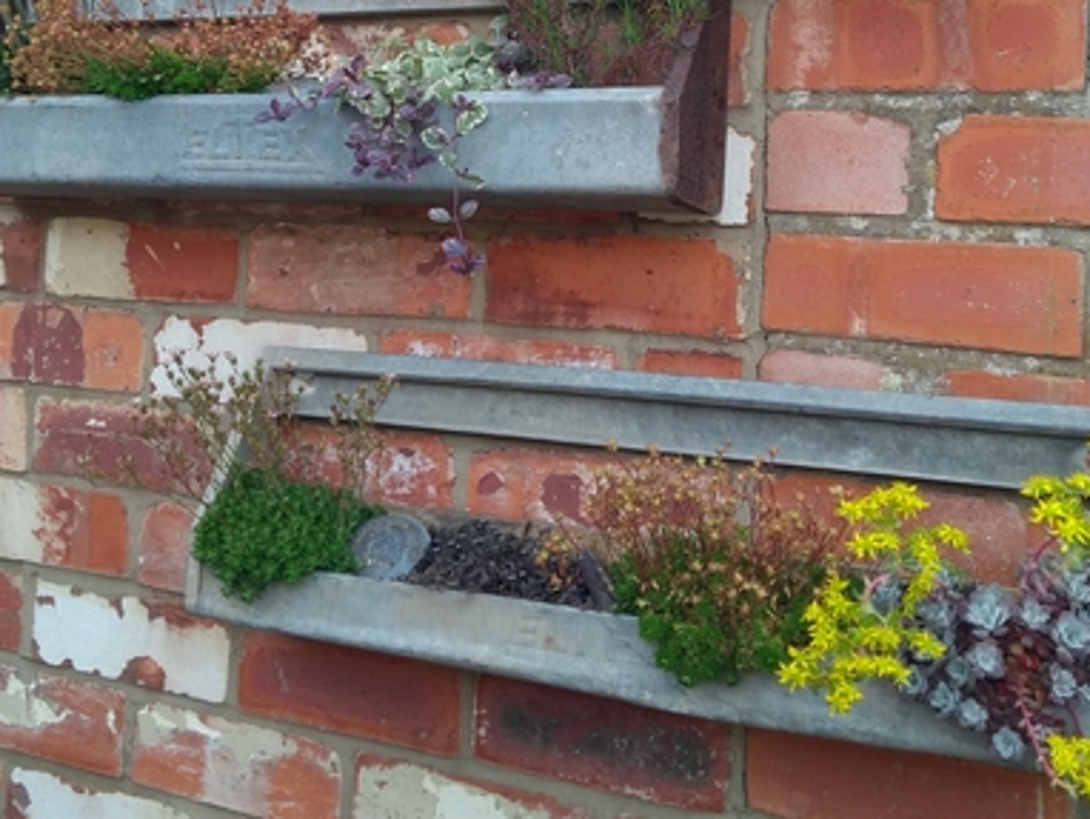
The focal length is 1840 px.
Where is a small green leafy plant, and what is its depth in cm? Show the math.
Pixel: (255, 469)
Edges: (141, 406), (360, 523)
Size in pixels = sqrt((360 - 141)**2 + (523 - 406)**2) = 248 px
Physical size ~ 18.9 cm
Distance = focal length * physical size / size in pixels = 1840 * 18.9 / 248 = 140.2 cm
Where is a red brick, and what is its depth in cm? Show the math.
Pixel: (925, 292)
Edges: (766, 281), (1080, 303)
Size in pixels = sqrt((1080 - 766)**2 + (303 - 281)**2) = 315 px
Physical size ~ 22.1 cm
Distance = focal length * physical size / size in pixels = 1840 * 22.1 / 315 = 129.1 cm
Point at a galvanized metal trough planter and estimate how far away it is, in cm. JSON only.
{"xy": [709, 426], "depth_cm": 131.5}
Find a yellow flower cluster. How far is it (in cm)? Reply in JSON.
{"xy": [1085, 766], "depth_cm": 108.7}
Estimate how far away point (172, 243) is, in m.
1.538
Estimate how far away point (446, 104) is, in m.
1.307
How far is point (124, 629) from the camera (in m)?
1.566
